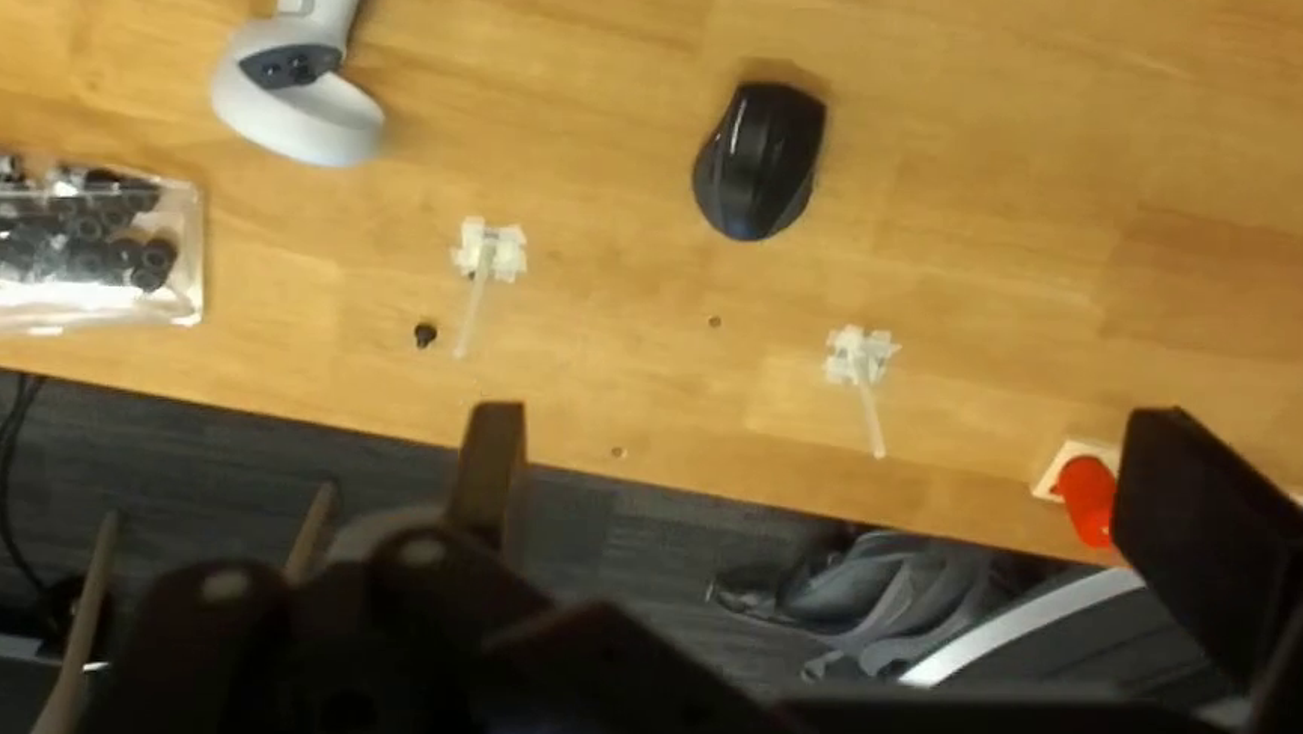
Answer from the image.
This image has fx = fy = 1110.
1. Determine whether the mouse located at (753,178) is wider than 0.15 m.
nope
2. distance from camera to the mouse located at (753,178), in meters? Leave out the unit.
0.643
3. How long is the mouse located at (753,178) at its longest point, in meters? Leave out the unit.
0.096
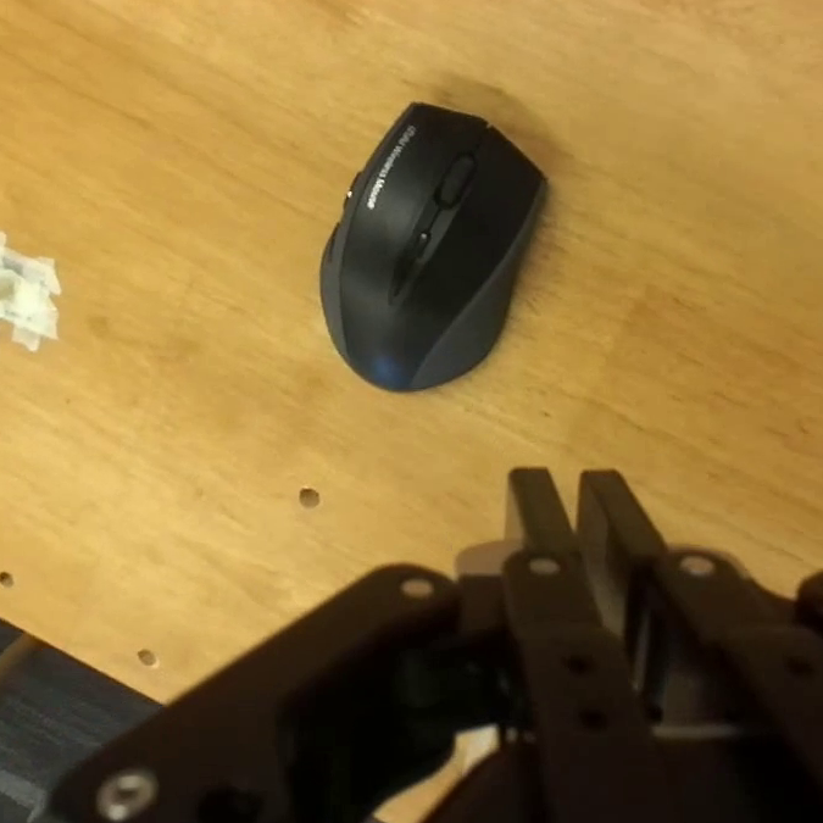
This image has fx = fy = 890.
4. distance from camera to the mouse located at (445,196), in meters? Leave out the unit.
0.308
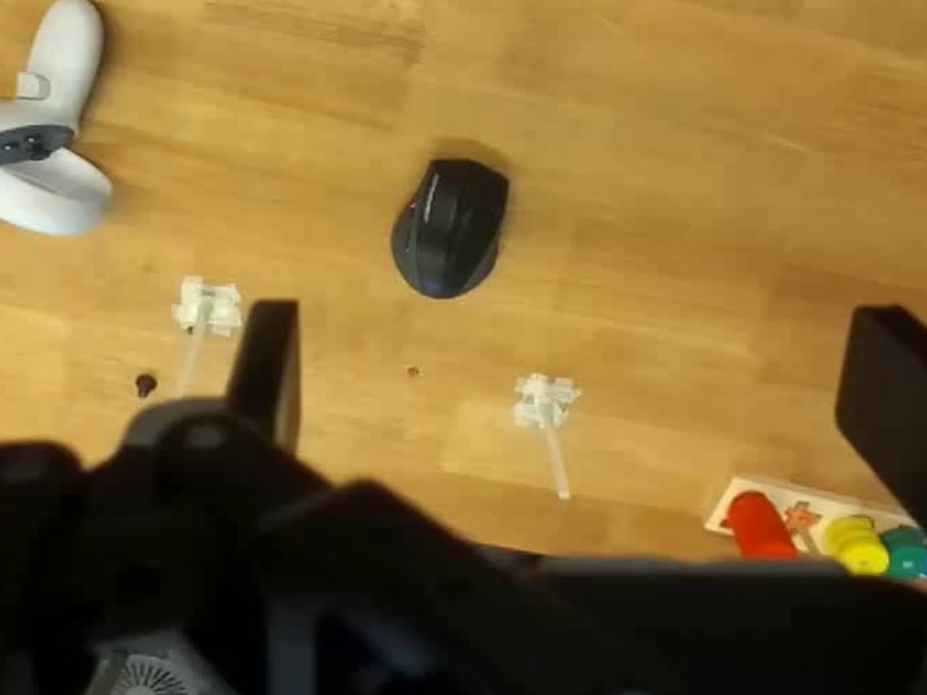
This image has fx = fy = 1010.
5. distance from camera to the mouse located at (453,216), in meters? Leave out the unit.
0.650
